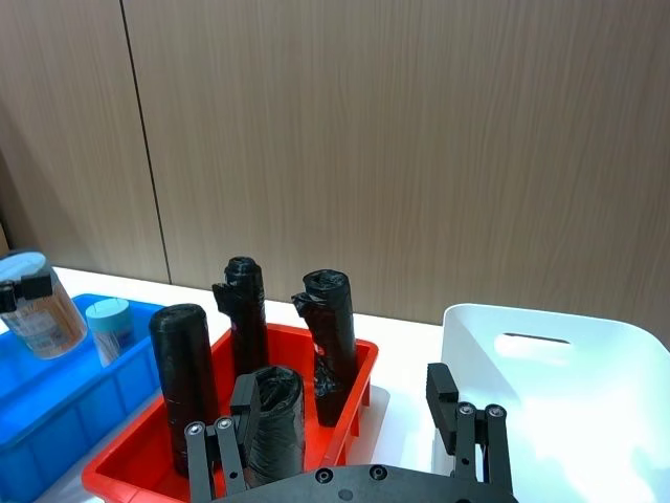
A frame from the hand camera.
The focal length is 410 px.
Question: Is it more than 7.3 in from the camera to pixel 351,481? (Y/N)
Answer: N

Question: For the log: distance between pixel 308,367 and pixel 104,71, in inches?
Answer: 21.8 in

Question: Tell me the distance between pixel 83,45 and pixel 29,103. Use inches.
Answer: 6.4 in

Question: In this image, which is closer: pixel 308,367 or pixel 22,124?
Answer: pixel 308,367

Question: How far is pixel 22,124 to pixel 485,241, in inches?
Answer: 31.5 in

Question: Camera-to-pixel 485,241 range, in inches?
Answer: 22.1 in

